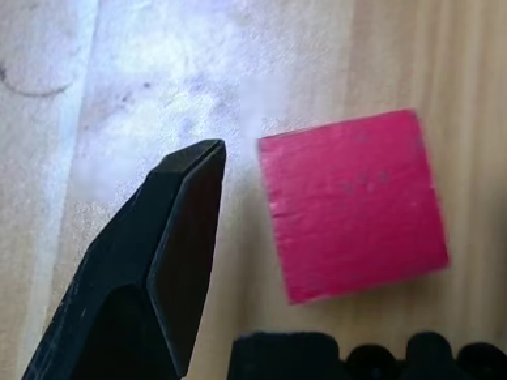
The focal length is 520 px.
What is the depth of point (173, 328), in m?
0.084
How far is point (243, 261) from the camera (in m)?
0.151
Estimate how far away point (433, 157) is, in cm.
16.2
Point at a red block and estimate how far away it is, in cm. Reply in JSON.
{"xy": [353, 201], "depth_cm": 11.6}
